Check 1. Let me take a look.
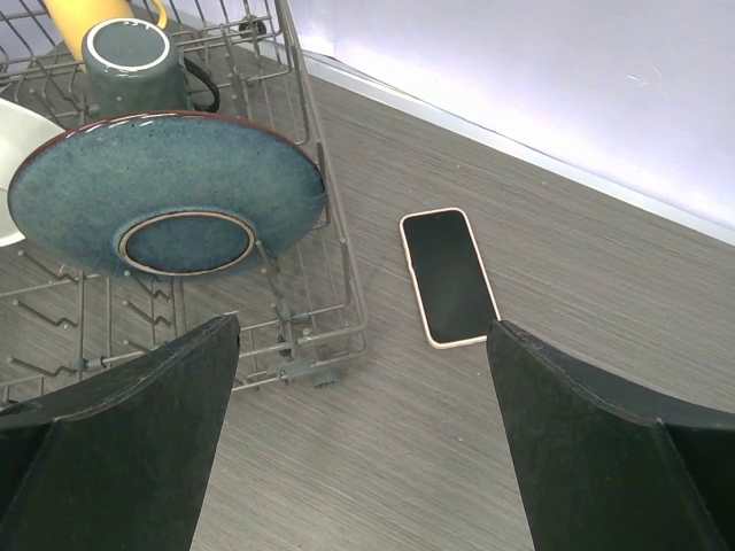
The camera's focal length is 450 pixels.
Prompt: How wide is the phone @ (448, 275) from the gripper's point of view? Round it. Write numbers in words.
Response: three inches

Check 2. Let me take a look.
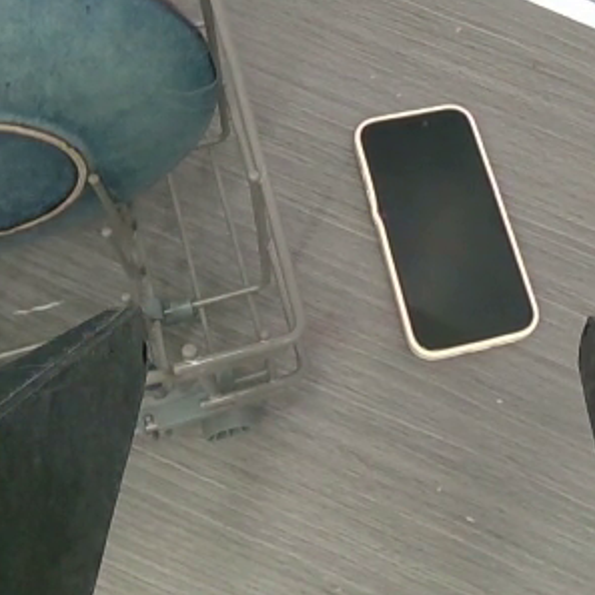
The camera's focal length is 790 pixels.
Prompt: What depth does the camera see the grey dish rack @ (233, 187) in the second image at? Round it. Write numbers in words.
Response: eighteen inches

